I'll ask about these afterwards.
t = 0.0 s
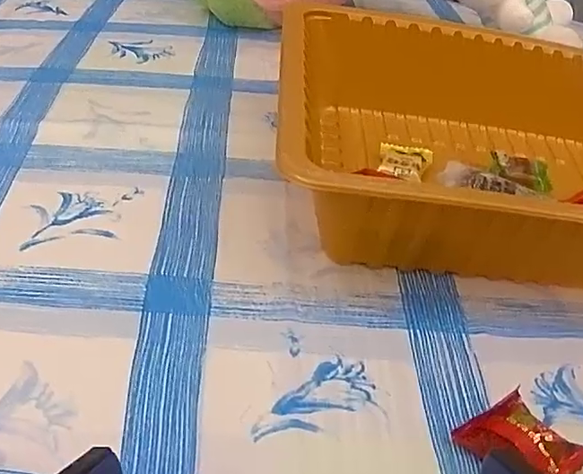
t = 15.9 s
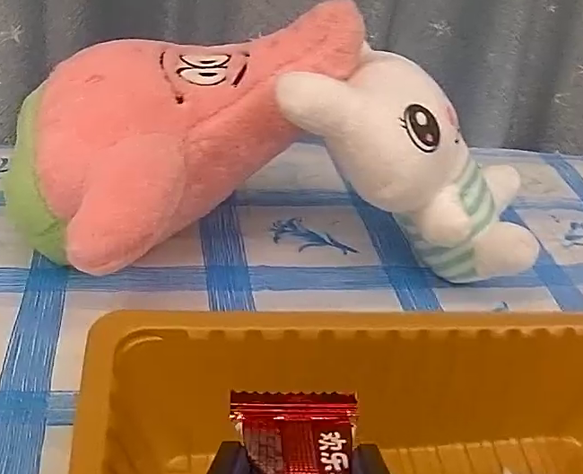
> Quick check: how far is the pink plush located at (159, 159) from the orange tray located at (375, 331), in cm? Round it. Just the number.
15
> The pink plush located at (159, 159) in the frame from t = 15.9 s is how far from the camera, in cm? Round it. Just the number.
36
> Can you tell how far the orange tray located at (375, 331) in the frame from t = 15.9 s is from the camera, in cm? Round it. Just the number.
28
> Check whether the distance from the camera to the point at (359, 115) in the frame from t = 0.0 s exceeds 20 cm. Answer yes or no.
yes
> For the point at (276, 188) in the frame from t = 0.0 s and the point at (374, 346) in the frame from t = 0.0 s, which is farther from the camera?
point at (276, 188) in the frame from t = 0.0 s
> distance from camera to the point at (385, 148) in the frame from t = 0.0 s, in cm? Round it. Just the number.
40
